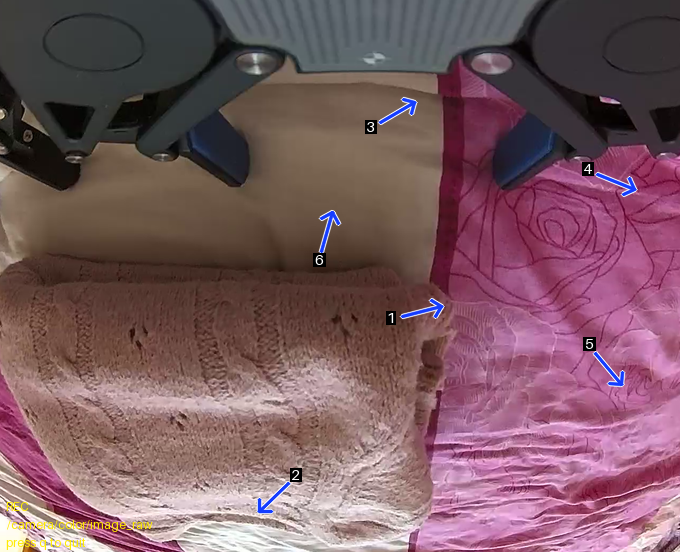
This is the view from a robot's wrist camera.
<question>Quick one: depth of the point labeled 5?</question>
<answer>197 mm</answer>
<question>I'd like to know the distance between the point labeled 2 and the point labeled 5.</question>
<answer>234 mm</answer>
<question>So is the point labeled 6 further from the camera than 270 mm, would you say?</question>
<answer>no</answer>
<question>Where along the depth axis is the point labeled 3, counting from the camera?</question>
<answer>130 mm</answer>
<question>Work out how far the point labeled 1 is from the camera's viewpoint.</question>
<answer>137 mm</answer>
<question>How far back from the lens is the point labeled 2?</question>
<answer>202 mm</answer>
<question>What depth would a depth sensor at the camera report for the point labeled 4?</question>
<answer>132 mm</answer>
